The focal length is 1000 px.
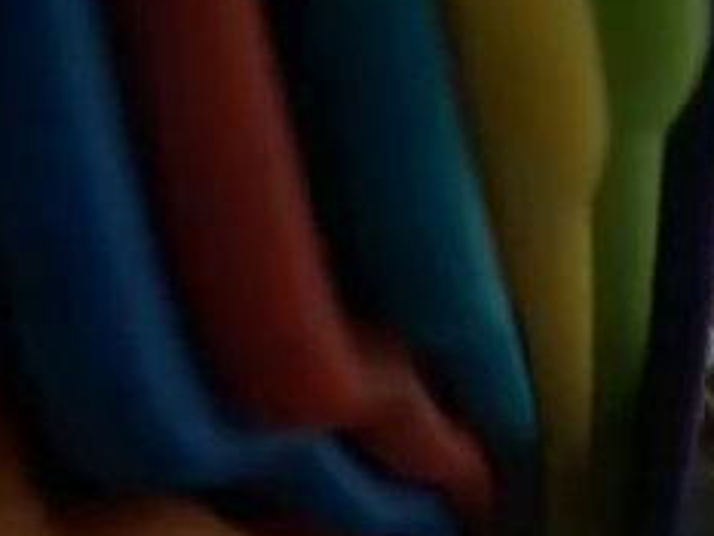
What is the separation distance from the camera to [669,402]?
0.237 ft

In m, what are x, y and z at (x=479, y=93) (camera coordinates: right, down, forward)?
(0.007, -0.010, 0.059)

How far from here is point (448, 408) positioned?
0.069 metres

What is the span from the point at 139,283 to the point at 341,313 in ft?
0.044

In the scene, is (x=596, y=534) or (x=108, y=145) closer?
(x=108, y=145)

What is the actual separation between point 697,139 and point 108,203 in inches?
1.49

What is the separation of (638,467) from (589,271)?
0.059ft

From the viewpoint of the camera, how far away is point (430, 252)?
2.46 inches

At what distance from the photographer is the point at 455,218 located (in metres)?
0.062

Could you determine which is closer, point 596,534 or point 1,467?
point 1,467

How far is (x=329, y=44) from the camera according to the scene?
56 mm

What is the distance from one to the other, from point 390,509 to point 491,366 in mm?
12

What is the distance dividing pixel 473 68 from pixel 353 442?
0.025 m

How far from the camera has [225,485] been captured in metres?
0.061

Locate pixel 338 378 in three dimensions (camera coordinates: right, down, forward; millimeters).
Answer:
(-1, 7, 61)

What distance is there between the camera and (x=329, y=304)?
61 mm

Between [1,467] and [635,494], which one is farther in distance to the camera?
[635,494]

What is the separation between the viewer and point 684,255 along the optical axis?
0.068 m

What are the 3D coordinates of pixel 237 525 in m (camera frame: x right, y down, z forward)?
(-0.008, 0.017, 0.064)

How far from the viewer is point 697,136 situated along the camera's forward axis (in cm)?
6.5
